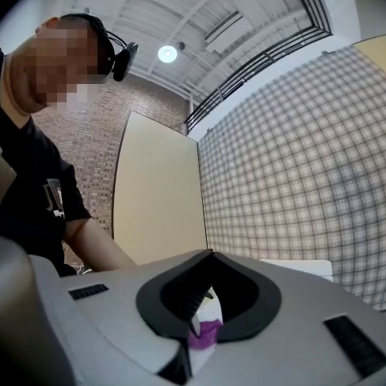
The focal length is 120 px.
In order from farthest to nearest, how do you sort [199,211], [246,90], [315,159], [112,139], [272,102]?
[112,139] > [246,90] > [199,211] > [272,102] > [315,159]

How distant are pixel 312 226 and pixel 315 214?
0.073 metres

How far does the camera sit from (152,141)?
42.19 inches

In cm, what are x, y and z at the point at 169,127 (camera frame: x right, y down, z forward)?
(-27.9, -71.0, 123.8)

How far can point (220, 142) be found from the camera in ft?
3.675

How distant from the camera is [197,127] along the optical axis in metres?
2.762

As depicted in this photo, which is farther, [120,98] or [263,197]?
[120,98]

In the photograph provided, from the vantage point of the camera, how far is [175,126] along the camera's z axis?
311.0 centimetres

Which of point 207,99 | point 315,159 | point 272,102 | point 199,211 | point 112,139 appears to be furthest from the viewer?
point 207,99

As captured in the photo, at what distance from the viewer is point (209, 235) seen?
118.7 cm

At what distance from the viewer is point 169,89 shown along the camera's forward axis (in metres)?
3.312

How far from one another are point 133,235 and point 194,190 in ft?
2.400

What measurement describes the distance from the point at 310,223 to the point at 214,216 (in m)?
0.813

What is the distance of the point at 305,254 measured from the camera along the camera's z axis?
450 mm

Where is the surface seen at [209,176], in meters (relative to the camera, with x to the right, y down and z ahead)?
(0.172, -0.176, 1.239)

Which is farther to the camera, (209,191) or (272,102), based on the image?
(209,191)

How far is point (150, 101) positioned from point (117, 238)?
3.538 m

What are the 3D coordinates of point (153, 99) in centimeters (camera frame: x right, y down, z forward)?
(-120.9, -257.8, 288.2)

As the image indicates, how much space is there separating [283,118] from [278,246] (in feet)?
2.846

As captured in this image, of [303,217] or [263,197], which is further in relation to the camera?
[263,197]

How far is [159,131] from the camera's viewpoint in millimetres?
1140

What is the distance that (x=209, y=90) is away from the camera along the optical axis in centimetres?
344.9

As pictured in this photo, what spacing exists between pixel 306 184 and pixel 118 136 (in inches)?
118.28
